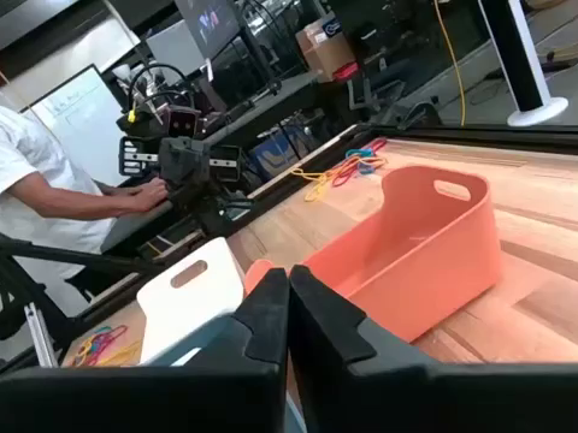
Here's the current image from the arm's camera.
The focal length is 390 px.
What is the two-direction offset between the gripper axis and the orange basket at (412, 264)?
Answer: right by 9.9 centimetres, down by 7.1 centimetres
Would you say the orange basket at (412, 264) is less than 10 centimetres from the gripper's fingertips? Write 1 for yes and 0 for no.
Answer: 0
